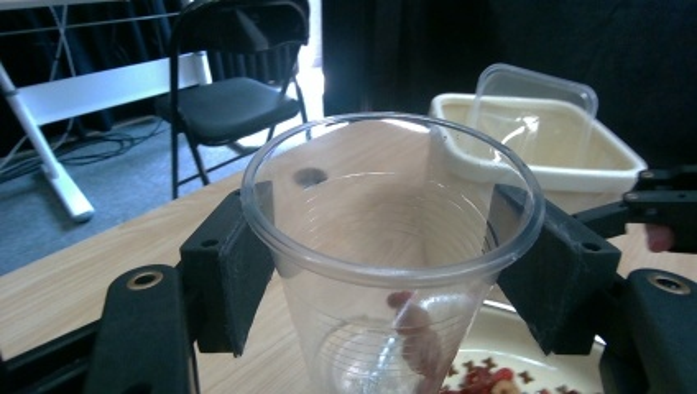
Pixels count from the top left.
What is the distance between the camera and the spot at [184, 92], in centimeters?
About 120.4 centimeters.
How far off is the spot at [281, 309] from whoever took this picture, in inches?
Maybe 13.1 inches.
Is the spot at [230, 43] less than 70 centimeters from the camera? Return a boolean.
False
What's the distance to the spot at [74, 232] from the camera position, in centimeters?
129.5 centimeters.
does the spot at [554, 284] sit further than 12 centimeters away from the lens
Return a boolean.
False
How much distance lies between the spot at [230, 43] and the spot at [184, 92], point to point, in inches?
It's about 14.3 inches.
